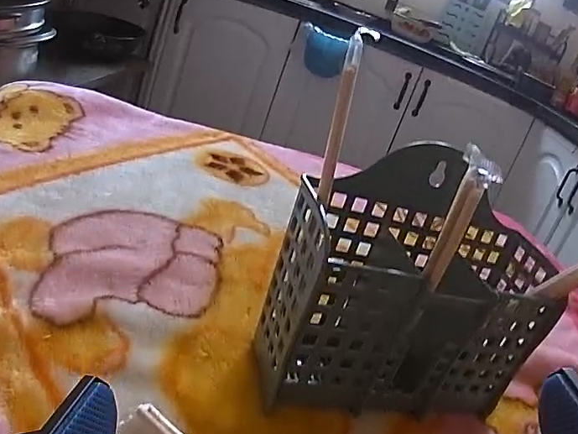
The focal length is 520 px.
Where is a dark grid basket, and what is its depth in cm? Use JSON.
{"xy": [351, 330], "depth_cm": 28.1}
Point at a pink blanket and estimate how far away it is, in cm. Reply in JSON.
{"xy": [76, 232], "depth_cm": 37.8}
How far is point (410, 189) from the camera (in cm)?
32.8
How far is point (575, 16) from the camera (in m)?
1.882
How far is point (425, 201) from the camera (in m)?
0.334
